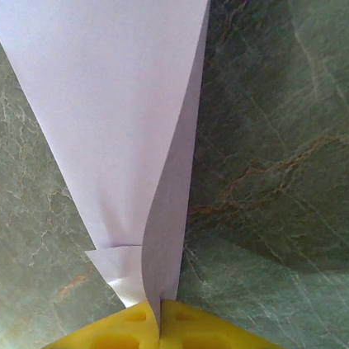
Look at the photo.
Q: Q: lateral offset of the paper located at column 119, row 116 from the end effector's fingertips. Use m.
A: 0.014 metres to the left
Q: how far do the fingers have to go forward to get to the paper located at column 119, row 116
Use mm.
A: Around 34 millimetres
